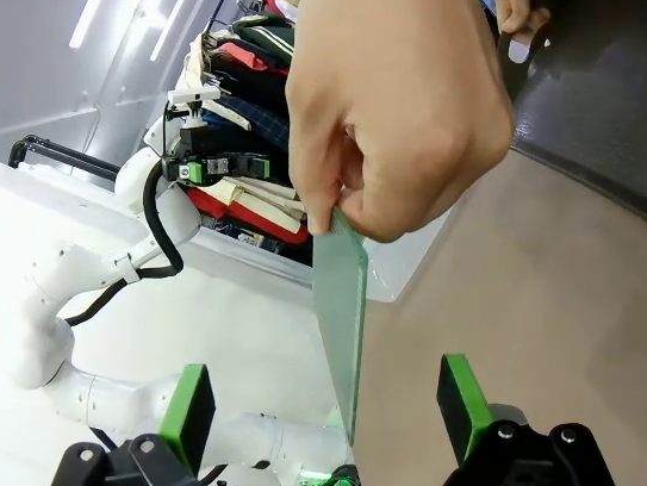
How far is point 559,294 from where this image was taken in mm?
357

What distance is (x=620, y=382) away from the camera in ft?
0.85

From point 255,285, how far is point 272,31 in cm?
110.8

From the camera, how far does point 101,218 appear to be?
5.698 feet

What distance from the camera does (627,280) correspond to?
0.947 ft

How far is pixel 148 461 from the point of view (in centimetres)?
8.8

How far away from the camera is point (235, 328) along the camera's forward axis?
1.89 m

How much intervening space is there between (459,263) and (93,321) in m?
1.77

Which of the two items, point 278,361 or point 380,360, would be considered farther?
point 278,361

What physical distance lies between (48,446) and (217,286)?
1.56 meters

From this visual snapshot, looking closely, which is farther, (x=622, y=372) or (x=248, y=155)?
(x=248, y=155)

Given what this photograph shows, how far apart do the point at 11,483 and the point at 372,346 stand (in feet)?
9.23

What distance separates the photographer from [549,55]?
15.55 inches

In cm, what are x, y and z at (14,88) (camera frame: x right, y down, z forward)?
(-184.5, -92.9, 198.1)

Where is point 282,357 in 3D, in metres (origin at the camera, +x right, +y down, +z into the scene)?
(-0.191, 0.544, 1.978)

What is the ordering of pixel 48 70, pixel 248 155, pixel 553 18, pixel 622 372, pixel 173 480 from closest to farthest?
pixel 173 480 → pixel 622 372 → pixel 553 18 → pixel 248 155 → pixel 48 70

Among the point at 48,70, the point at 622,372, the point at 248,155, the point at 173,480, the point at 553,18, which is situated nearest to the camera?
the point at 173,480

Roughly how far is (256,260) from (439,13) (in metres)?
2.08

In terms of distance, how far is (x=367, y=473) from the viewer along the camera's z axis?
0.52m

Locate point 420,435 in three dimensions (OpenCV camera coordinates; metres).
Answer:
(0.114, 0.226, 0.462)

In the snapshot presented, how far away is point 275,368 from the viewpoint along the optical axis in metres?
1.99

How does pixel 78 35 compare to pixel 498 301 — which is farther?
pixel 78 35

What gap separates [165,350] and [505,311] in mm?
1763
